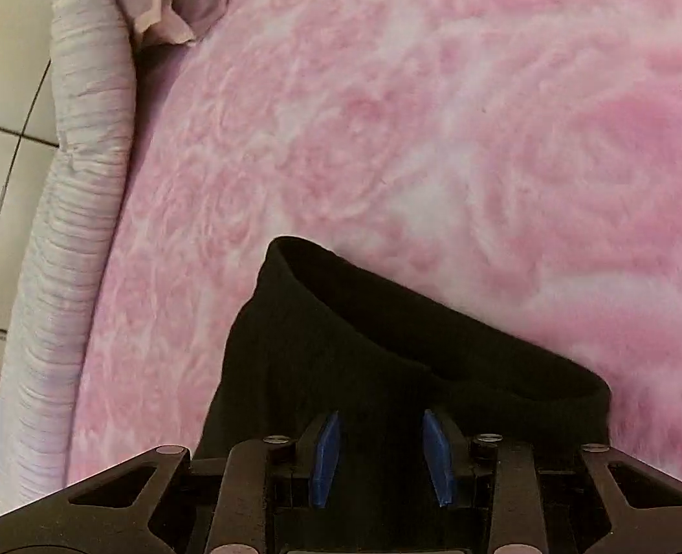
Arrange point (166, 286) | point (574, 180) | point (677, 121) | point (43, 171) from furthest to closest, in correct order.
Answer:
point (43, 171), point (166, 286), point (574, 180), point (677, 121)

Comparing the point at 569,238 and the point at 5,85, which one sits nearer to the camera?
the point at 569,238

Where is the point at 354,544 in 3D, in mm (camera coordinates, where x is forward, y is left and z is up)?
(149, -3, -92)

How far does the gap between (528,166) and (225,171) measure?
1.008ft

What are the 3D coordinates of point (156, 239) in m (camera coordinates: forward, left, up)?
(0.529, 0.212, 0.044)

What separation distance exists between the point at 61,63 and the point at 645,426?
798mm

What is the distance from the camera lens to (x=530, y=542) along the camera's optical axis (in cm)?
5.7

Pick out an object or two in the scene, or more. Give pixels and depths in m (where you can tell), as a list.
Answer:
- blanket (506,112): 0.189 m
- ribbed lilac quilt (79,125): 0.626 m
- garment (351,332)

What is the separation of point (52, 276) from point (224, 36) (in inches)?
17.16

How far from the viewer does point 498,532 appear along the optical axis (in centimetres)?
6.1

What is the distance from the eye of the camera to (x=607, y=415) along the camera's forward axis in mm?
125

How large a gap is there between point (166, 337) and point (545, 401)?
399mm

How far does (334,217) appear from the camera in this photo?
0.270 m

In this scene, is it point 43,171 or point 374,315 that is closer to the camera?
point 374,315

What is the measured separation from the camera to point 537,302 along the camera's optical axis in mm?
161

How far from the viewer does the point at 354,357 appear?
169 millimetres

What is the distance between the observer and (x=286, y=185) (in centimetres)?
32.6

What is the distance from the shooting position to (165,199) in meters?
0.537
